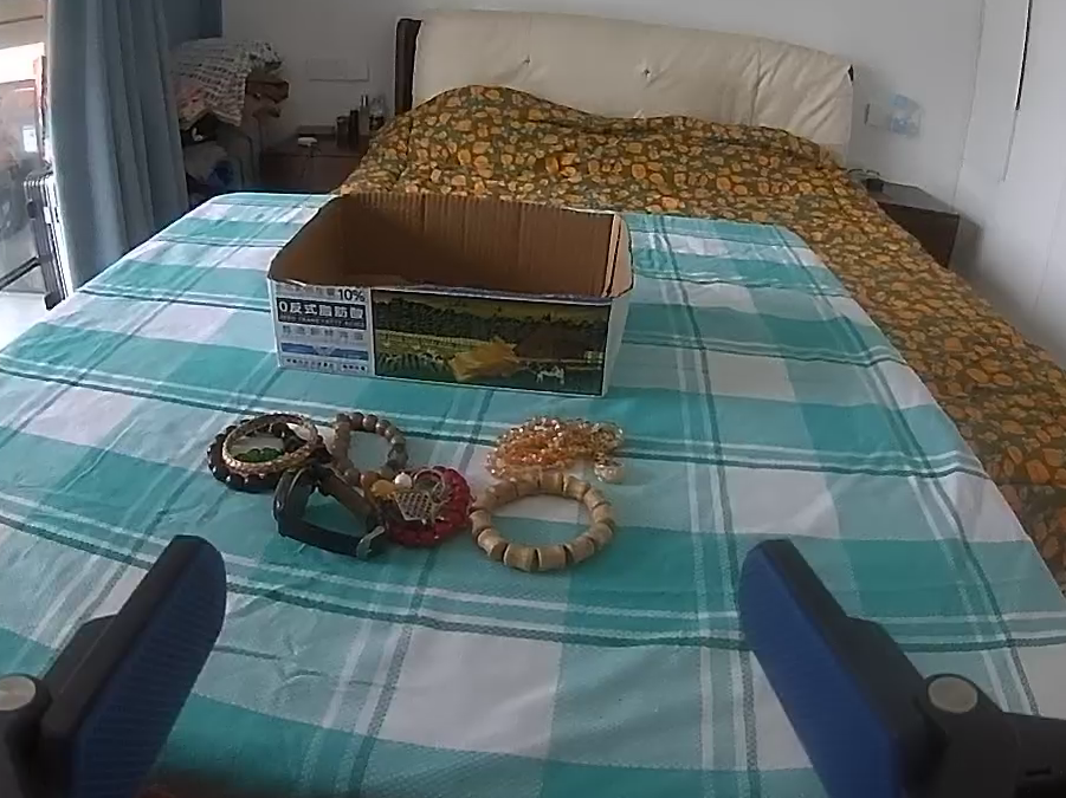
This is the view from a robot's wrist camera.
The span of the jewelry at [553, 482] from edge to edge is 0.088 m.
Of the cloth at [441, 701] and the jewelry at [553, 482], the shallower in depth is the cloth.
